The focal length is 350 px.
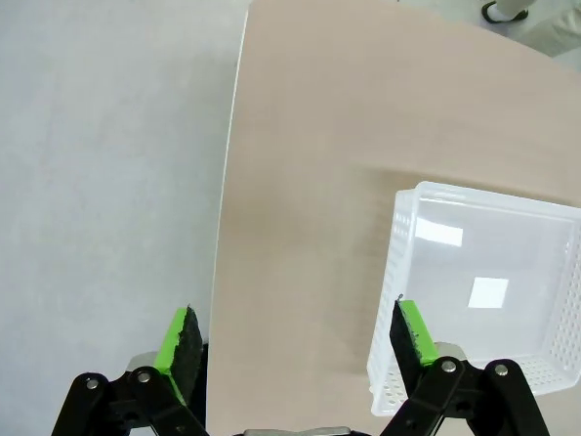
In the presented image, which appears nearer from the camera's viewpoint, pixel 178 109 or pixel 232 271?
pixel 232 271

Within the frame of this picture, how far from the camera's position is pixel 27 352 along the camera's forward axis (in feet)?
4.123

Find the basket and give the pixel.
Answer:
(393, 273)

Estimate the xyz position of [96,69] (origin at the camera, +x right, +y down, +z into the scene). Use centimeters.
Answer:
(-73.4, -56.1, 111.7)

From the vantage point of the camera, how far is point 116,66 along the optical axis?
3.679 feet

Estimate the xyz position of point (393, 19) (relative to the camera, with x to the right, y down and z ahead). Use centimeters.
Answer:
(10.5, -20.3, 31.3)

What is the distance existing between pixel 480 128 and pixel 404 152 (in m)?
0.095

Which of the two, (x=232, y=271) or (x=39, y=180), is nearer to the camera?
(x=232, y=271)

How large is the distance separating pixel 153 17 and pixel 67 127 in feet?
1.742

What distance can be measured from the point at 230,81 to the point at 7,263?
48.98 inches

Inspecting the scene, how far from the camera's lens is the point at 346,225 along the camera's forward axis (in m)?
0.337

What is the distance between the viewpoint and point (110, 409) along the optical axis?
0.346 feet

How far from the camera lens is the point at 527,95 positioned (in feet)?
1.070

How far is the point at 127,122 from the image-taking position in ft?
3.782

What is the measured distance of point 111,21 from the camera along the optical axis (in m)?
1.092

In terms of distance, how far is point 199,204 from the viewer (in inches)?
47.23

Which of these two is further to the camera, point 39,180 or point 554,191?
point 39,180

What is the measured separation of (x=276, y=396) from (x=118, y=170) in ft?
3.553
